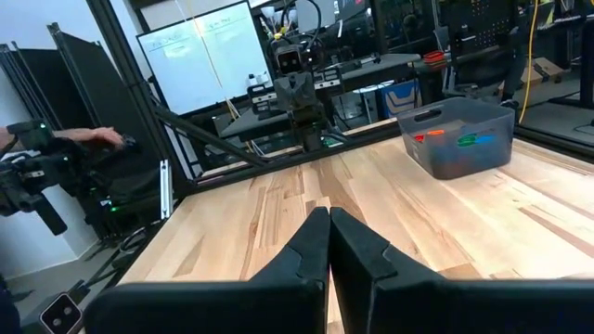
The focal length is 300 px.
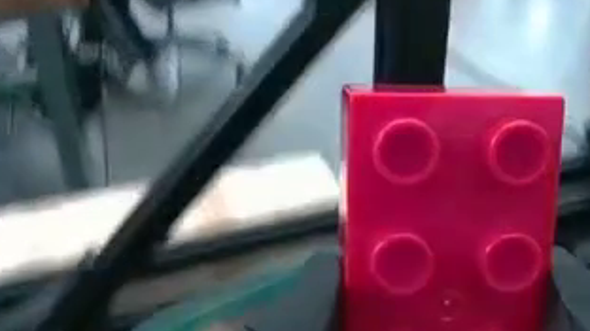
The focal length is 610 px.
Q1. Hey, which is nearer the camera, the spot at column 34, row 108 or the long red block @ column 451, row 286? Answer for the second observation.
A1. the long red block @ column 451, row 286

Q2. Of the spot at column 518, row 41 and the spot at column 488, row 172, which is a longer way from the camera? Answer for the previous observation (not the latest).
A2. the spot at column 518, row 41

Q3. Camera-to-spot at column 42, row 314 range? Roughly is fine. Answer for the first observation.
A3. 0.38 meters

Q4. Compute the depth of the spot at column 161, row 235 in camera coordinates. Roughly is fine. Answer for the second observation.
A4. 0.36 meters

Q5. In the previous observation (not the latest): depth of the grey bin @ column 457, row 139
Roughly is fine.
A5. 0.46 meters

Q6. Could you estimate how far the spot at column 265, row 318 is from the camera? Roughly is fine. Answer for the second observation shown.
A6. 0.08 meters

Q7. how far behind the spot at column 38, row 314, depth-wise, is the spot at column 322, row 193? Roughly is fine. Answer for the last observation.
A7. 0.16 meters

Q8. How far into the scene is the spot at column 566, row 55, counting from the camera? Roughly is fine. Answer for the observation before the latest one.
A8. 3.16 meters

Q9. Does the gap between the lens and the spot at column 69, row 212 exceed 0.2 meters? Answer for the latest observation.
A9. yes

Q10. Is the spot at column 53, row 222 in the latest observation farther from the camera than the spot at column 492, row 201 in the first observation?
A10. yes

